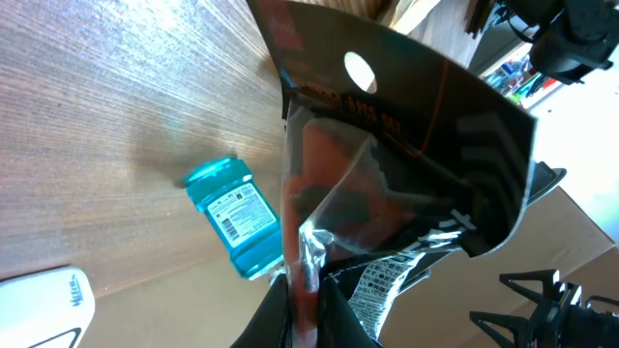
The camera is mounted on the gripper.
(1) For a two-finger grasp, how wide is the printed label near (239, 211)?
A. 0.013 meters B. 0.058 meters C. 0.021 meters D. 0.035 meters
Solution: B
